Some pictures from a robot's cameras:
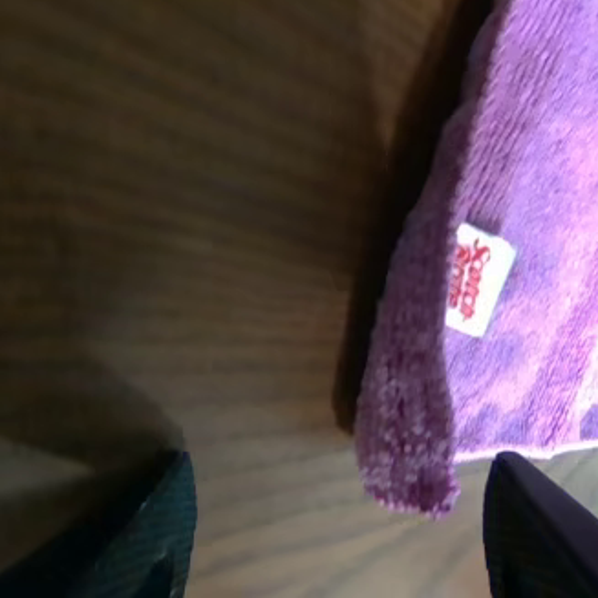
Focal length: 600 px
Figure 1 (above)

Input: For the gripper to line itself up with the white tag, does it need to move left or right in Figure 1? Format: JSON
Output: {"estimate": "right"}
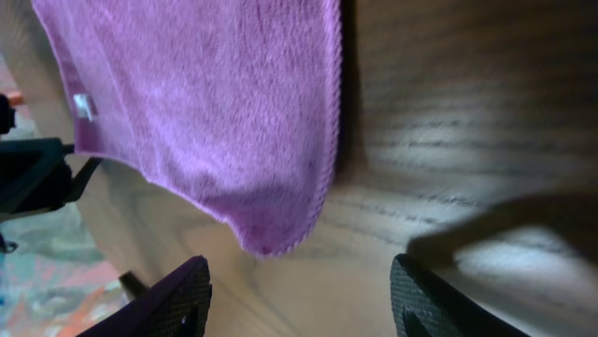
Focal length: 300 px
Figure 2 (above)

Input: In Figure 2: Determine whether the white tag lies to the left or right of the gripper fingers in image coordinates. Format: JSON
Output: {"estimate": "left"}
